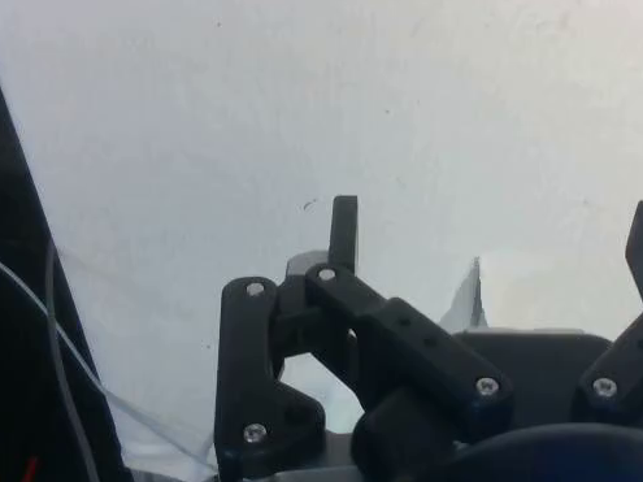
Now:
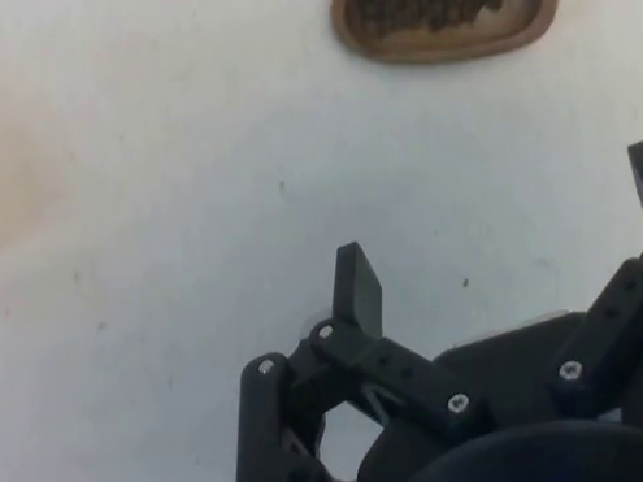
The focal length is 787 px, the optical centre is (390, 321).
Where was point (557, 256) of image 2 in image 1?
out of view
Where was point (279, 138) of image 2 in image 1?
out of view
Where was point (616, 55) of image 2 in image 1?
out of view
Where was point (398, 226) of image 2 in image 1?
out of view
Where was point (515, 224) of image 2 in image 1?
out of view
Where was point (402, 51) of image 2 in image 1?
out of view
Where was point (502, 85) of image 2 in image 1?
out of view
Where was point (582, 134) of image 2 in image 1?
out of view
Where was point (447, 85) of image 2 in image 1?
out of view
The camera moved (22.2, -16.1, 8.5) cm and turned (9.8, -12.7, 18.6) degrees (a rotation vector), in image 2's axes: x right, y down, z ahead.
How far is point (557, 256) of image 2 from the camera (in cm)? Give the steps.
In image 1: out of view, so can't triangulate
Estimated depth ≈ 42.5 cm
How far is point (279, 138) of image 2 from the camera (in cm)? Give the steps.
In image 1: out of view, so can't triangulate
Estimated depth ≈ 38.5 cm
